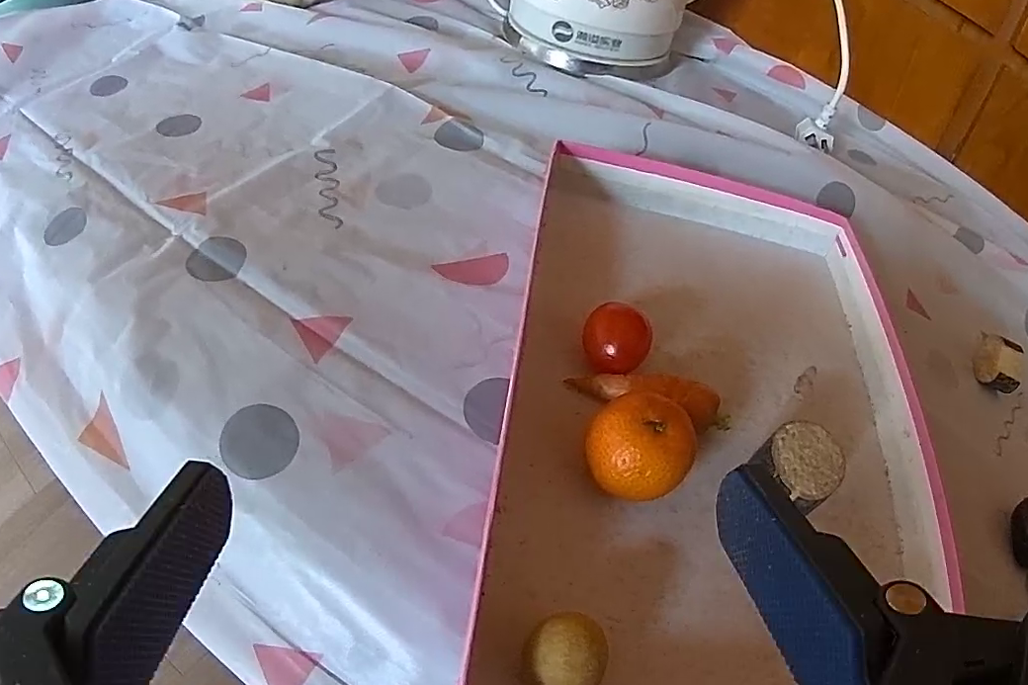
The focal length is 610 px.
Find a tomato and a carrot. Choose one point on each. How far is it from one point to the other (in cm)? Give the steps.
Tomato: at (617, 335), depth ~ 24.1 cm
Carrot: at (694, 397), depth ~ 22.4 cm
Difference across the image ~ 3.7 cm
Depth difference = 24.1 - 22.4 = 1.7 cm
Straight-line distance = sqrt(difference across the image**2 + depth difference**2) = sqrt(3.7**2 + 1.7**2) = 4.1 cm
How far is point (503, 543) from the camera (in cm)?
19.5
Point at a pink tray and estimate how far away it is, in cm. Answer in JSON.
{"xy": [754, 286], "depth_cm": 30.5}
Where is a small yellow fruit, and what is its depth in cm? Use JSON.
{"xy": [567, 647], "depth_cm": 15.1}
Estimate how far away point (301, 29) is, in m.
0.469
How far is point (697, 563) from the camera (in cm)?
19.5
